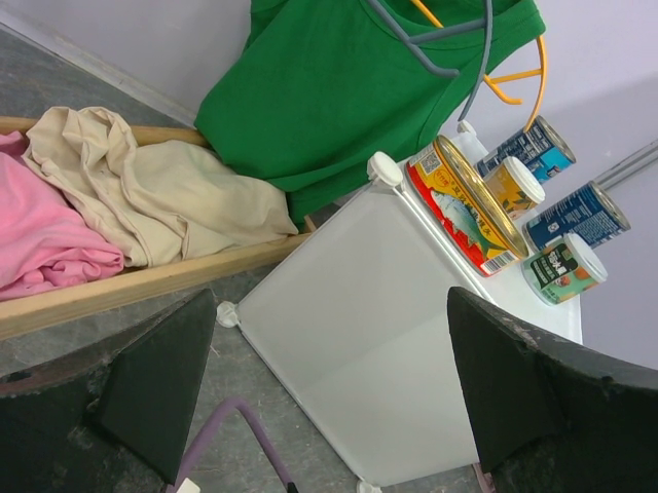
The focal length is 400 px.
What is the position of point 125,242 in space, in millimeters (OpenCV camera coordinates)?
(-232, -3, 442)

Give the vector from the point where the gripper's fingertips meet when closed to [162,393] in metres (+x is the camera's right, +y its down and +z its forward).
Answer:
(-0.044, 0.021, -0.041)

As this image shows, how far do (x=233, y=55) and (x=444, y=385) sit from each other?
0.573m

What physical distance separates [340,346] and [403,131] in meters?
0.285

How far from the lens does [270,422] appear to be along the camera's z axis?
1.651ft

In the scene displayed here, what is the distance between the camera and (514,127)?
82.5cm

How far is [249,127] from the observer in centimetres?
58.2

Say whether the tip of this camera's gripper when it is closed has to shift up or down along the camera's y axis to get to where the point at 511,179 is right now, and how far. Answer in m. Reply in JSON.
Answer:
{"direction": "up", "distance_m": 0.095}

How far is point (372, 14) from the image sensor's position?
0.470m

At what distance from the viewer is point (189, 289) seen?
0.533 meters

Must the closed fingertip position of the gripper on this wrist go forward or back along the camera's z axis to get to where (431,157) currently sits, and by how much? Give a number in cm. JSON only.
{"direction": "forward", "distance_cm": 23.2}

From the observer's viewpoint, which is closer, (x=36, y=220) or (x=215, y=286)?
(x=36, y=220)

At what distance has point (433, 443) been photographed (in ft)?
1.478

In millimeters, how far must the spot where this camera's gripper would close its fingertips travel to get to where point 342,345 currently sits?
329

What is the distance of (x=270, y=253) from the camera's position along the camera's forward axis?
2.017 ft

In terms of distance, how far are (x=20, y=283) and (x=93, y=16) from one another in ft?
1.461

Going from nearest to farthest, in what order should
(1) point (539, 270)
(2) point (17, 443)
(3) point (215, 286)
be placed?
(2) point (17, 443)
(1) point (539, 270)
(3) point (215, 286)

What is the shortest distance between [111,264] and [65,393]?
411mm

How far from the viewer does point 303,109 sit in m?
0.549

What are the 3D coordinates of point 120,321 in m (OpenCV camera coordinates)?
(-0.244, 0.087, 0.452)

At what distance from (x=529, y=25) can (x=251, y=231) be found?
17.16 inches

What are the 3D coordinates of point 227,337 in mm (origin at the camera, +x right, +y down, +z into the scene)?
(-143, 121, 531)

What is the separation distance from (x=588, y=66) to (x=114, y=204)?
85.9 cm

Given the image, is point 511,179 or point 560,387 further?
point 511,179

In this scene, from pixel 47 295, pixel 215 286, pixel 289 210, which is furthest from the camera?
pixel 289 210

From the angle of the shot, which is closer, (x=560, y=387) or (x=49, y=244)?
(x=560, y=387)

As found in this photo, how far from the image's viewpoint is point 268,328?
51.2cm
